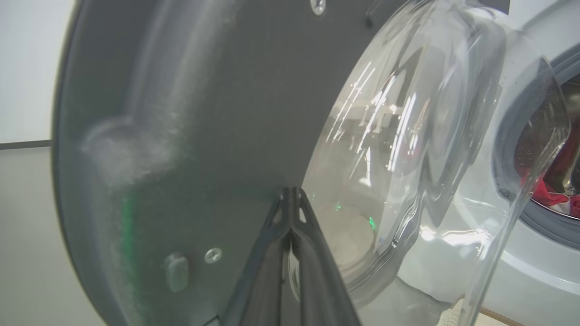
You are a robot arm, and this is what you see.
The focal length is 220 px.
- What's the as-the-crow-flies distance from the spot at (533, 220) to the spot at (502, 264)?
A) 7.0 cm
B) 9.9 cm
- B
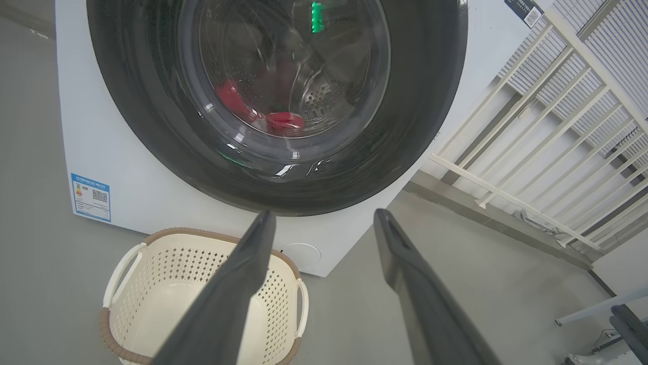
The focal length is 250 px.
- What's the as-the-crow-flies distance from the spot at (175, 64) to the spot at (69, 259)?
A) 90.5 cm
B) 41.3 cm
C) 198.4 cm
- B
